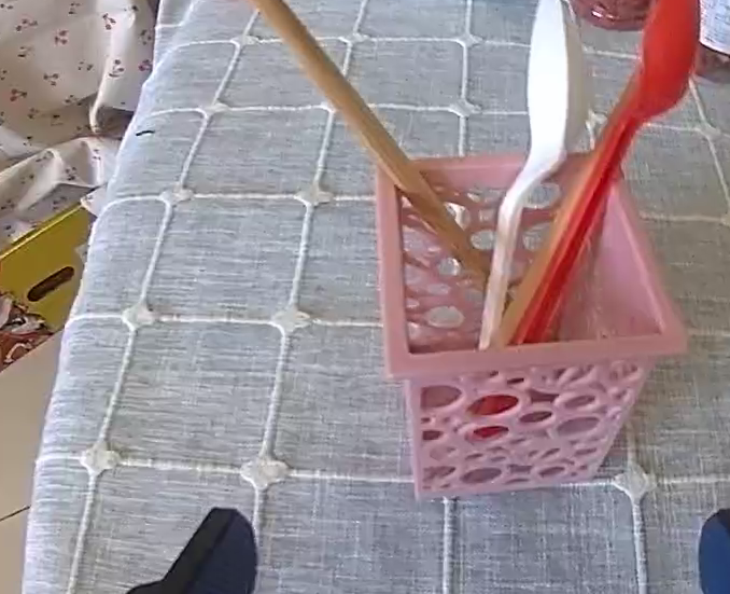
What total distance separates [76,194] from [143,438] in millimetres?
417

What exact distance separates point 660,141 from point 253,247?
0.738ft

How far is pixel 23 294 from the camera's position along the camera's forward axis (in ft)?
2.004

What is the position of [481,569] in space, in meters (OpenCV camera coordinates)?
(0.039, 0.096, 0.217)

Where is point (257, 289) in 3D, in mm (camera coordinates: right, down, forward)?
(-48, -4, 296)

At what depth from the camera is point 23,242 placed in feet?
1.891

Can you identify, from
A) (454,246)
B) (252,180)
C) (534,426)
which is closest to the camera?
(534,426)

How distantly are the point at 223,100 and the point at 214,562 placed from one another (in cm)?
32.2

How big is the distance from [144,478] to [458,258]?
0.149m

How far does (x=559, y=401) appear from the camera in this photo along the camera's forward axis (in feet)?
0.587

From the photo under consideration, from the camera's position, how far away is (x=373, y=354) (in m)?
0.272

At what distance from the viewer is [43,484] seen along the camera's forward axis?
25.1 cm

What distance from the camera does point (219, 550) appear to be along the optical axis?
100 millimetres

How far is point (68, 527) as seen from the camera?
236 mm

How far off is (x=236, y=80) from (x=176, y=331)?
174 millimetres

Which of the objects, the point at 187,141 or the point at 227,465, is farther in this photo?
the point at 187,141

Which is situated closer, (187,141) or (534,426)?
(534,426)

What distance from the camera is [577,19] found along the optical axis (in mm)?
409

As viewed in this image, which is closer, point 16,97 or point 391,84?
point 391,84

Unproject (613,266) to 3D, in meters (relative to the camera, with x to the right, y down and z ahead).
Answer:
(0.074, -0.010, 0.190)

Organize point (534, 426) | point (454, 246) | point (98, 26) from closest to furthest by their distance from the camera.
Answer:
point (534, 426), point (454, 246), point (98, 26)

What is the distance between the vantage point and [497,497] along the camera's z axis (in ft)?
0.762

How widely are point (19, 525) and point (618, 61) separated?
644mm
